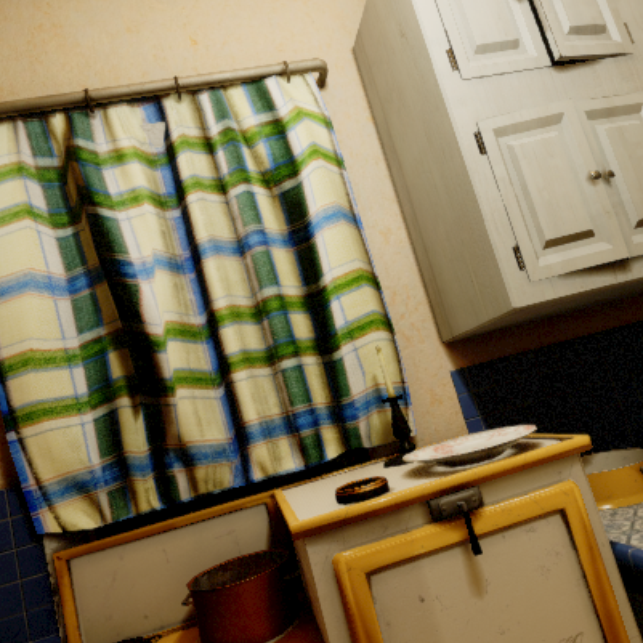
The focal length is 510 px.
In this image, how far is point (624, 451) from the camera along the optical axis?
1.50 metres

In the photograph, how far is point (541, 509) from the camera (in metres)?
0.97

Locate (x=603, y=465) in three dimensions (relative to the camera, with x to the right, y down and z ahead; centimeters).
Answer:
(85, 44, 154)

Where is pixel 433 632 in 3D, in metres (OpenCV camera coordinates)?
(0.20, 0.56, 0.90)

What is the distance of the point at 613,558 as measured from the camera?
3.26ft

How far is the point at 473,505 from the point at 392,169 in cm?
121

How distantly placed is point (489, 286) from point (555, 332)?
0.59 meters

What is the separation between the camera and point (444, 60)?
1.37 metres

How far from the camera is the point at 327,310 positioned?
5.11 feet

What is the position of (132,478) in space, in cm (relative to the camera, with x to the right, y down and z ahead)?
(-53, 44, 142)

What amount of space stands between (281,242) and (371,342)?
0.43 meters

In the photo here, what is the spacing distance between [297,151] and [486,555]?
4.12ft

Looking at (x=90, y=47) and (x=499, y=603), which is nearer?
(x=499, y=603)

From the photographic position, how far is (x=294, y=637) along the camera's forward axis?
1.12 m

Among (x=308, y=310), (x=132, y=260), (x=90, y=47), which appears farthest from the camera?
(x=90, y=47)

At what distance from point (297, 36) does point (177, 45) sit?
43 cm

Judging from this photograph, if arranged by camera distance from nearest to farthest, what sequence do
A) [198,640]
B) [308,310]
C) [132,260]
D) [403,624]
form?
[403,624] → [198,640] → [132,260] → [308,310]

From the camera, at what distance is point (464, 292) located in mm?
1476

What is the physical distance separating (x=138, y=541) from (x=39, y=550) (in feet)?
0.88

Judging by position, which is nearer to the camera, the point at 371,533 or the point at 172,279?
the point at 371,533

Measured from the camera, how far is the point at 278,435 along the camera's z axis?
150cm

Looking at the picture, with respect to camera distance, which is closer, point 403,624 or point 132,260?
point 403,624

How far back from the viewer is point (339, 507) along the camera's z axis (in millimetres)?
996
